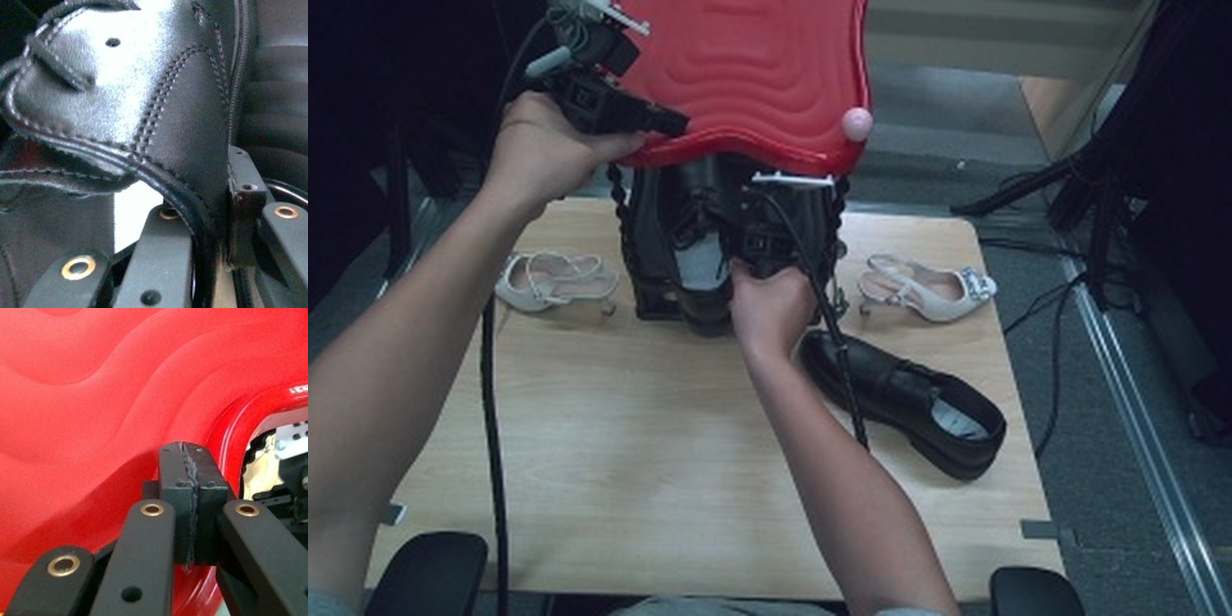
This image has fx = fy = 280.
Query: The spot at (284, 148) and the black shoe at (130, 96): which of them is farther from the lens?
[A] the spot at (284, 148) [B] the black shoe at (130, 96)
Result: [A] the spot at (284, 148)
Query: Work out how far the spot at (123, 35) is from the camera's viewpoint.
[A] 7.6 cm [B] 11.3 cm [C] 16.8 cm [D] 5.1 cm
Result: [A] 7.6 cm
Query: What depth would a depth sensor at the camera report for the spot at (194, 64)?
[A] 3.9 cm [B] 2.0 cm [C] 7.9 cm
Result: [C] 7.9 cm
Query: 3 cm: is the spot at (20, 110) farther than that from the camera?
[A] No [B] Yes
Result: [B] Yes
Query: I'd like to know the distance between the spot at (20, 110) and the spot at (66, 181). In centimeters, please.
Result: 1.8 cm
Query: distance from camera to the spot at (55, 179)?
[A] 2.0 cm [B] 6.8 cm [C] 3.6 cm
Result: [B] 6.8 cm
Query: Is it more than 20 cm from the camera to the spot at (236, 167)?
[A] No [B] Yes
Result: [A] No
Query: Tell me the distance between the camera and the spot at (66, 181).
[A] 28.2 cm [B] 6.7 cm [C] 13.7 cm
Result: [B] 6.7 cm
